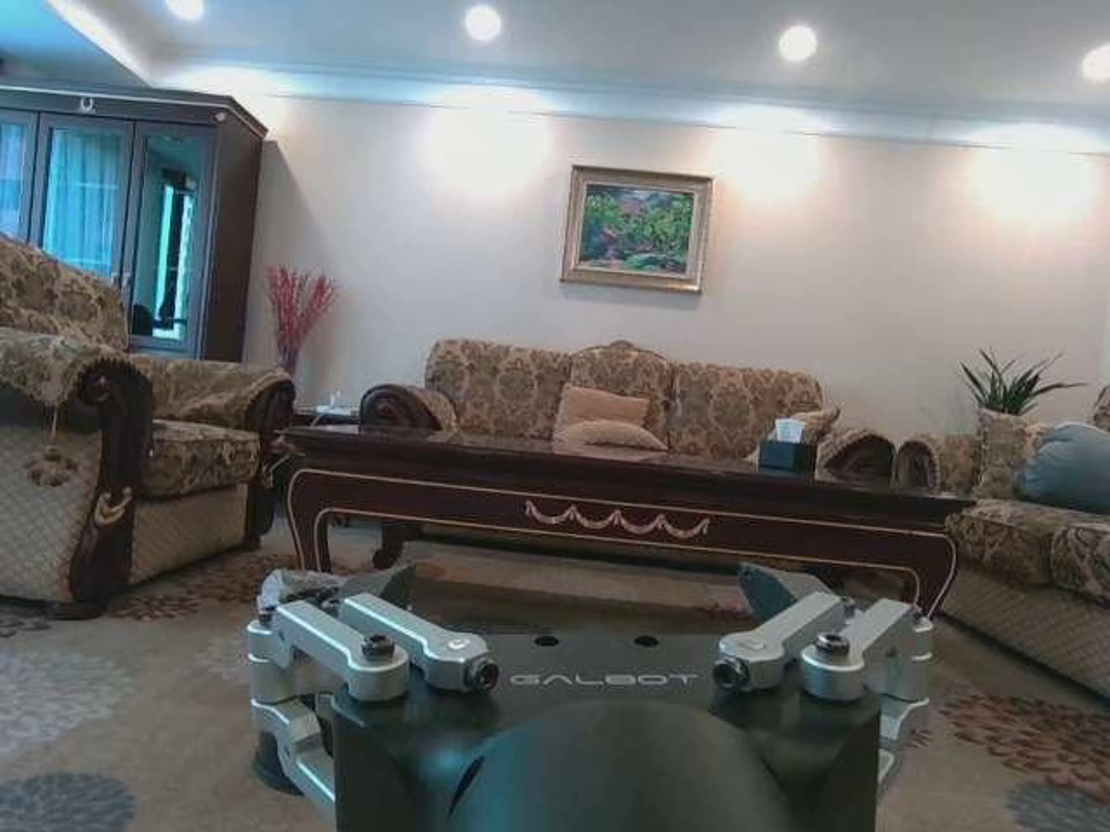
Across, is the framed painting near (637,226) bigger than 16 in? Yep.
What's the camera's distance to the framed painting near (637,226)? 150.0 in.
